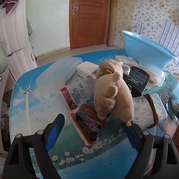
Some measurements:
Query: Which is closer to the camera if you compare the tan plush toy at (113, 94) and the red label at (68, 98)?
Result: The tan plush toy is closer to the camera.
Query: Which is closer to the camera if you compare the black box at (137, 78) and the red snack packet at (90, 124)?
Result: The red snack packet is closer to the camera.
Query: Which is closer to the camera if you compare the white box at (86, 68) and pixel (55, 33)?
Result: The white box at (86, 68) is closer to the camera.
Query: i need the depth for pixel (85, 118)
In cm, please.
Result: Around 10.2 centimeters.
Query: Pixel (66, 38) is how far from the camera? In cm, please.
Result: About 136.9 centimeters from the camera.
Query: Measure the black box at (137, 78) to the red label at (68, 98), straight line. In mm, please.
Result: About 147 millimeters apart.
